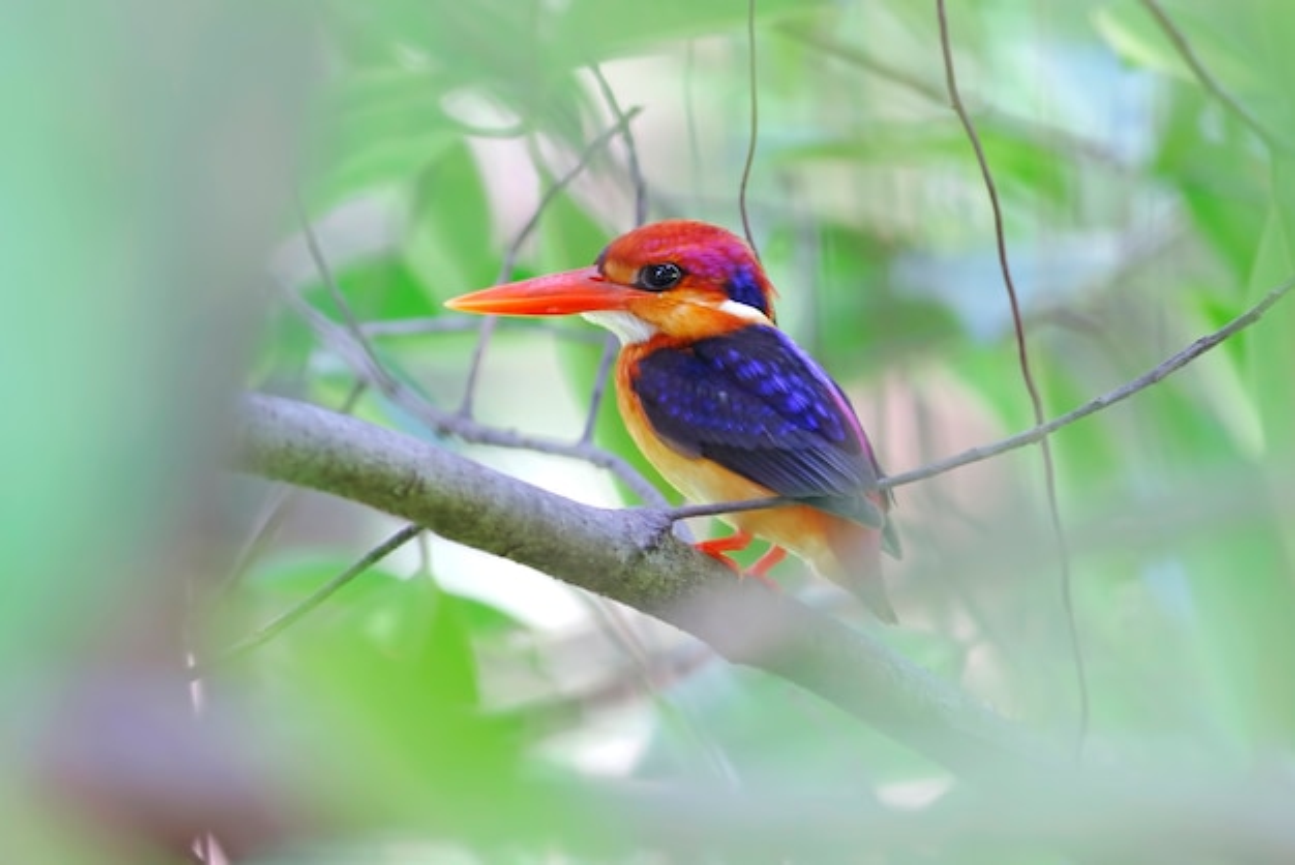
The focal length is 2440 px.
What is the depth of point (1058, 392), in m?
0.609
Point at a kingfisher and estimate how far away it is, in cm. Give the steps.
Location: (725, 398)
Endpoints: (600, 253), (894, 617)
Apparent size = sqrt((894 - 600)^2 + (617 - 253)^2) = 468 px
Actual size: about 8.8 cm
Depth = focal length * actual size / apparent size = 2440 * 8.8 / 468 = 45.9 cm
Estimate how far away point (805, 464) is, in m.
0.433
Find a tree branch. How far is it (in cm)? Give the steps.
Location: (631, 576)
Endpoints: (241, 408), (1053, 762)
Apparent size = sqrt((1053 - 241)^2 + (762 - 408)^2) = 886 px
Actual size: about 13.5 cm
Depth = focal length * actual size / apparent size = 2440 * 13.5 / 886 = 37.2 cm
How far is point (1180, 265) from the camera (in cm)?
59.8
